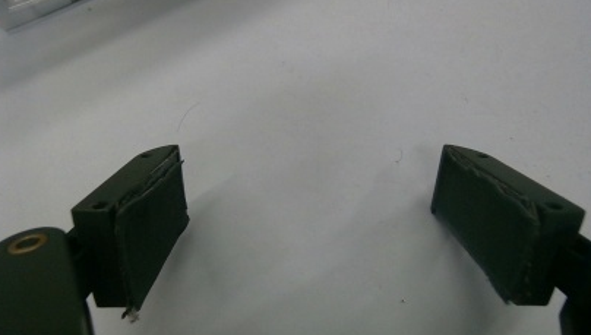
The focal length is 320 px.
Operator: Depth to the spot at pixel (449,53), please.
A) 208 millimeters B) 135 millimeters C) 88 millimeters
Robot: B) 135 millimeters
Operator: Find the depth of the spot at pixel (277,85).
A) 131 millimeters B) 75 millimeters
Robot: A) 131 millimeters
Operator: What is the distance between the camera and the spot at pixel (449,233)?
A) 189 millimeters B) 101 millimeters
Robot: B) 101 millimeters
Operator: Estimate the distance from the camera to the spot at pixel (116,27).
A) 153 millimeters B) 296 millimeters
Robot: A) 153 millimeters
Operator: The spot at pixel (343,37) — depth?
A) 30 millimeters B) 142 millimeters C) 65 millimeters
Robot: B) 142 millimeters
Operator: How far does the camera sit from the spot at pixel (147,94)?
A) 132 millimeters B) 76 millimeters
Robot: A) 132 millimeters
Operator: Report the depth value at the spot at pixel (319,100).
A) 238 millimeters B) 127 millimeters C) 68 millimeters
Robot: B) 127 millimeters
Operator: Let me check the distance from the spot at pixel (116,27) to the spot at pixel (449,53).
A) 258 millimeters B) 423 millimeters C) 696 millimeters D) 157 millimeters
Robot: D) 157 millimeters
